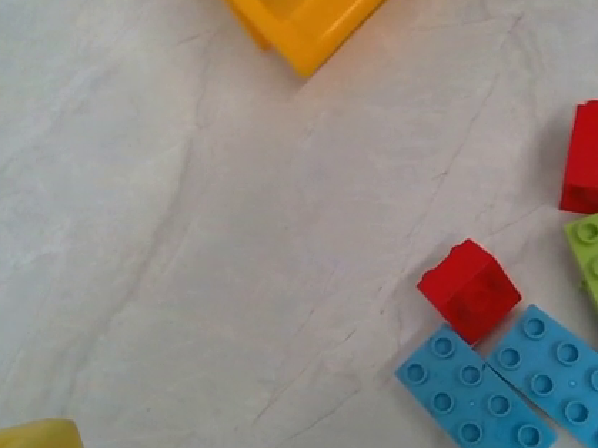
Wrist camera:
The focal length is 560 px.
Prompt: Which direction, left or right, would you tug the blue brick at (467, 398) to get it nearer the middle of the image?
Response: left

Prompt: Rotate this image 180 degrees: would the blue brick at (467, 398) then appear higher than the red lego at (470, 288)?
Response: yes

